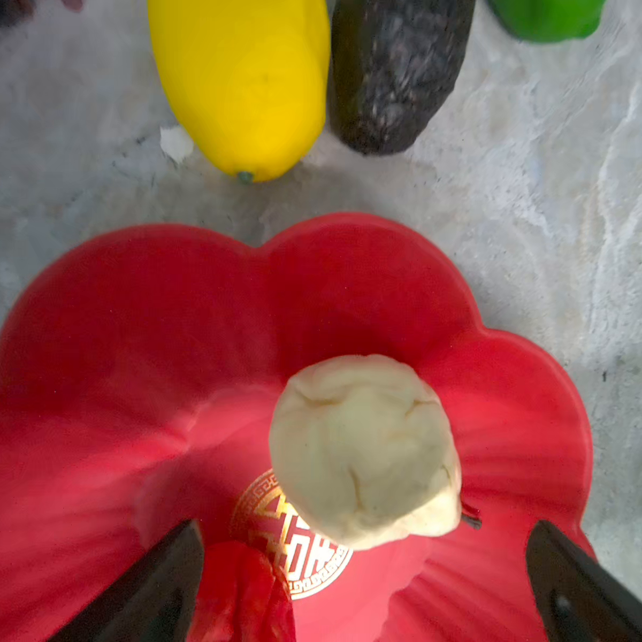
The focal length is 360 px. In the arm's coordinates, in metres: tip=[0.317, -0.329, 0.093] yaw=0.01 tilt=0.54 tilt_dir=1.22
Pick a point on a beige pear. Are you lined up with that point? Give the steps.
Beige pear: pixel (363, 450)
Where the gripper would land: (347, 507)
Offset right in the image ≈ 0.005 m
Offset up in the image ≈ 0.016 m
Image right, in the arm's axes = (cos(yaw), sin(yaw)) = (cos(0.01), sin(0.01)) = (1.000, 0.010)
Image up, in the arm's axes = (-sin(yaw), cos(yaw)) = (-0.010, 1.000)
Move = offset right · image right + offset up · image up = 0.005 · (1.000, 0.010) + 0.016 · (-0.010, 1.000) = (0.005, 0.016) m
Goal = tip + move = (0.317, -0.329) + (0.005, 0.016) = (0.322, -0.313) m
Length of the move = √(0.005² + 0.016²) = 0.017 m
Lined up (within 0.02 m)? 0.017 < 0.02, so yes
